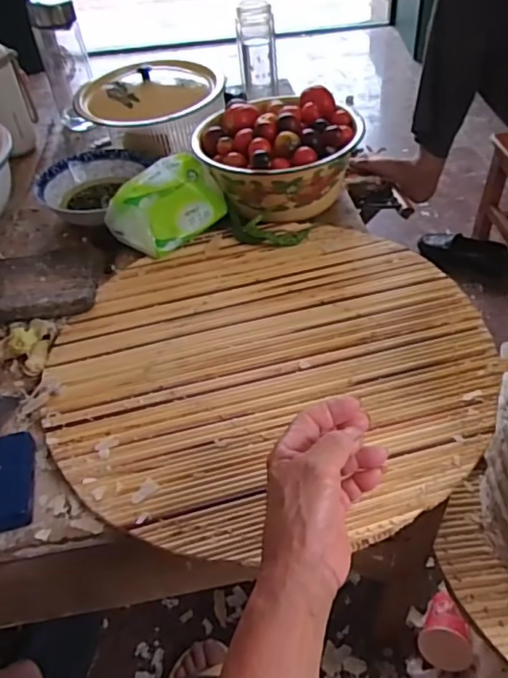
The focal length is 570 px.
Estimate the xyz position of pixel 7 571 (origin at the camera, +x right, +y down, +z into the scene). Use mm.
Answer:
(-232, 219, 541)

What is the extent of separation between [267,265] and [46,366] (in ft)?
0.94

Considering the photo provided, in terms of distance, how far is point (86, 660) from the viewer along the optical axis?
2.879 ft

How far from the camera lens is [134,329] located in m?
0.66

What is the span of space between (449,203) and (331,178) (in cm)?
114.2

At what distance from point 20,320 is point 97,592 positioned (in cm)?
31.8

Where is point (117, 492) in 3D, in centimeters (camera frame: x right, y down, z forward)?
(-11.9, 13.3, 49.9)

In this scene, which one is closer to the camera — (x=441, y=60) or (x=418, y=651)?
(x=418, y=651)

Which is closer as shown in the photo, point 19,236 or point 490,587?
point 490,587

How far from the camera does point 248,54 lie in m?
1.02

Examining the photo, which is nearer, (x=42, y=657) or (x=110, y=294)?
(x=110, y=294)

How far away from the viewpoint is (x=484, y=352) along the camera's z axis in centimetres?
57.7

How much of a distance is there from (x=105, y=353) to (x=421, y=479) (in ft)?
1.18

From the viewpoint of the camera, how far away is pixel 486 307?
1408 mm

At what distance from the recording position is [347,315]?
636 mm

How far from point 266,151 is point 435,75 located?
0.62m

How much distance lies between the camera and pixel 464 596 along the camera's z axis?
1.984 ft

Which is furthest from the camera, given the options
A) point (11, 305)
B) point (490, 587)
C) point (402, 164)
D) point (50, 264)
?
point (402, 164)

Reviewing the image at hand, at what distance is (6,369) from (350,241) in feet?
1.47

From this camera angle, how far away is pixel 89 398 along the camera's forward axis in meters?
0.58

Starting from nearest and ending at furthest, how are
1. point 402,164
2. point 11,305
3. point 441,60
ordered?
point 11,305, point 441,60, point 402,164

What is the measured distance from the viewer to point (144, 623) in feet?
3.02

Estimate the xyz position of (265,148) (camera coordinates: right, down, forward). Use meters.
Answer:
(0.015, -0.245, 0.734)
